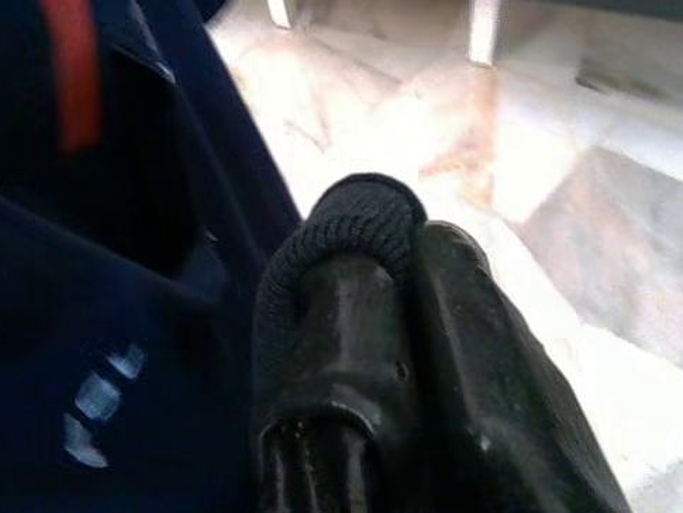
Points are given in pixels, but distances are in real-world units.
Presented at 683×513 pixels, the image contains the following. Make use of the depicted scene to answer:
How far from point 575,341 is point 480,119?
0.397 m

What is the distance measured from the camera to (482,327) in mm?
67

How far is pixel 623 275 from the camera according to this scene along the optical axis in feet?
2.594

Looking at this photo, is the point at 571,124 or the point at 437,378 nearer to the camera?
the point at 437,378

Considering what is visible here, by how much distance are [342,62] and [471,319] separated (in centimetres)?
107.6

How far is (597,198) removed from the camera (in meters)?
0.852

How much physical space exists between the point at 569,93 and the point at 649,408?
0.511 metres

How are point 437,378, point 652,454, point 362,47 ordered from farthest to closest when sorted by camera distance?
1. point 362,47
2. point 652,454
3. point 437,378

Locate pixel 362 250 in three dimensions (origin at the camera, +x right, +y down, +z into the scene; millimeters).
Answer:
(3, -1, 78)

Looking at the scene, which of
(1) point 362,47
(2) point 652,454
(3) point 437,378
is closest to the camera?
(3) point 437,378

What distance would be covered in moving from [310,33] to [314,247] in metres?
1.152

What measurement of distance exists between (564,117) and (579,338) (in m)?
0.375

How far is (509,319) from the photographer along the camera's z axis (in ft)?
0.232

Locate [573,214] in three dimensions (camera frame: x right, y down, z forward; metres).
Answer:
(0.336, -0.061, 0.846)

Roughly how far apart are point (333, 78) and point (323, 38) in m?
0.119

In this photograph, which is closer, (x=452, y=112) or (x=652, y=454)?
(x=652, y=454)

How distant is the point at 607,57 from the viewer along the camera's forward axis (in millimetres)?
974

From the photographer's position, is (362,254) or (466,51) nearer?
(362,254)

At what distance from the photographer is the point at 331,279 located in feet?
0.233

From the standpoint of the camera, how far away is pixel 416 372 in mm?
64

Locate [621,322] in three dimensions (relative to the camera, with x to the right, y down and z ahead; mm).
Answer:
(358, 83, 759)

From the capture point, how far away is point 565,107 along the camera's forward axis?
0.937 metres

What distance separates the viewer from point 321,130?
1.000 m
